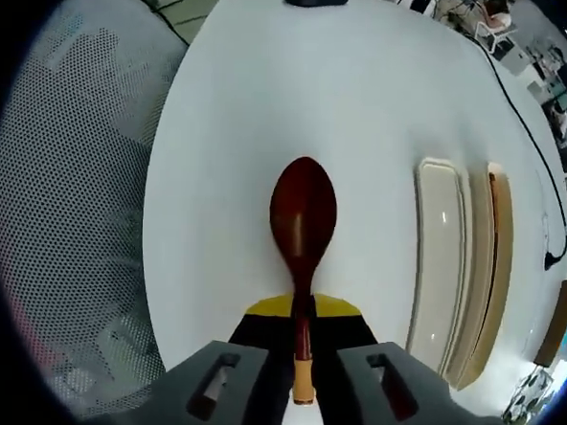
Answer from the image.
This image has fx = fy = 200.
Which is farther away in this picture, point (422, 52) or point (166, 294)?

point (422, 52)

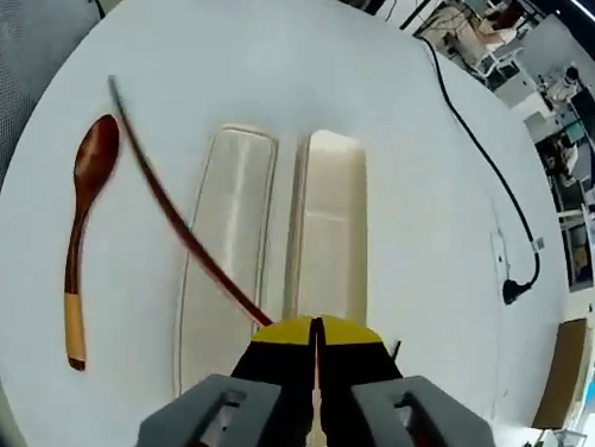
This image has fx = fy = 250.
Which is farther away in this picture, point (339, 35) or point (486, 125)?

point (486, 125)

